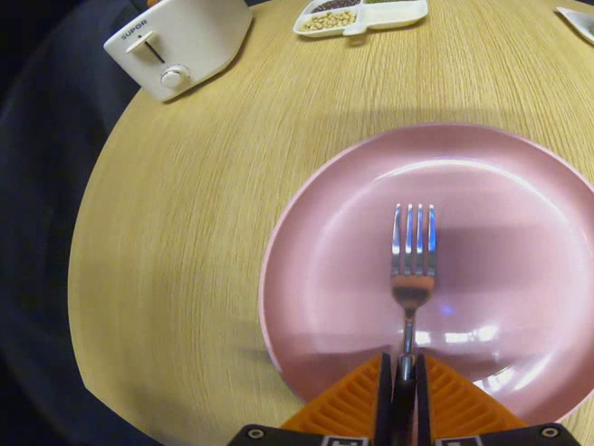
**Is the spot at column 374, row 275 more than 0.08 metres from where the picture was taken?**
yes

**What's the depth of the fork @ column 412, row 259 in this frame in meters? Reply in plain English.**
The fork @ column 412, row 259 is at a depth of 0.154 metres.

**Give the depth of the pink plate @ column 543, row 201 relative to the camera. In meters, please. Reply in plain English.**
The camera is separated from the pink plate @ column 543, row 201 by 0.132 metres.

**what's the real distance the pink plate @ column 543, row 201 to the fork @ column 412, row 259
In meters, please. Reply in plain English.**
The segment joining the pink plate @ column 543, row 201 and the fork @ column 412, row 259 has a length of 0.093 metres.

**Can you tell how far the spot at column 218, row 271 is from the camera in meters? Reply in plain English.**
From where the picture was taken, the spot at column 218, row 271 is about 0.225 metres away.

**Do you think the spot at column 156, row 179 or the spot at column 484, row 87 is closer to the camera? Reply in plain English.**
In this photo, of the spot at column 156, row 179 and the spot at column 484, row 87, the one closer to the camera is the spot at column 484, row 87.

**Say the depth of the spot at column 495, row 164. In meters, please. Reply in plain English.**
The spot at column 495, row 164 has a depth from the camera of 0.149 metres.

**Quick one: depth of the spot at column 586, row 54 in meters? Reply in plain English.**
From the lens, the spot at column 586, row 54 is about 0.153 metres away.

